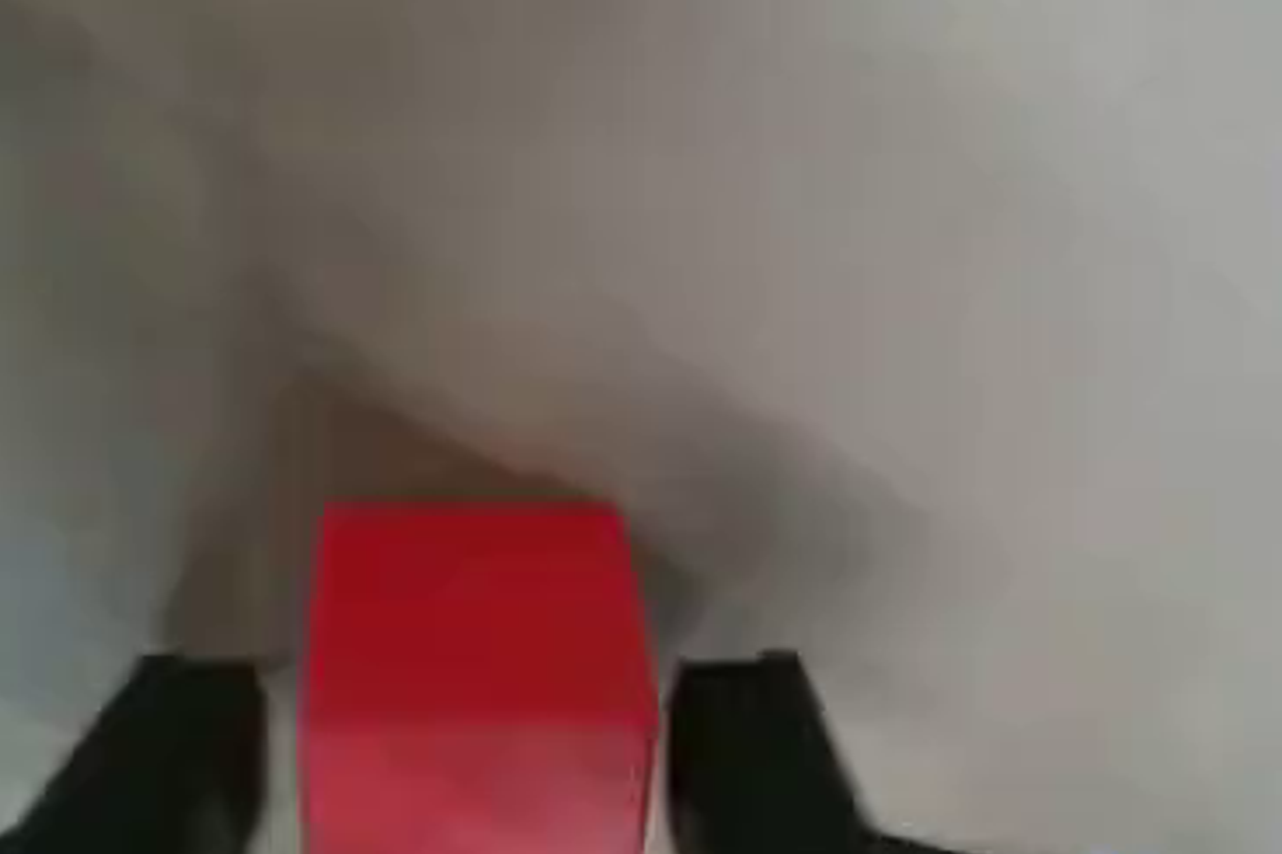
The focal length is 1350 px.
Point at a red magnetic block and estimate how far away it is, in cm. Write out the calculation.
Location: (482, 681)
Endpoints: (301, 733), (653, 733)
Apparent size = 653 − 301 = 352 px
True size ≈ 3.3 cm
Distance from the camera = focal length × true size / apparent size = 1350 × 3.3 / 352 = 12.7 cm
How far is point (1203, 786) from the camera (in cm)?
19.3
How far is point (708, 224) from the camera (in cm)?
14.6
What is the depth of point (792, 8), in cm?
13.6
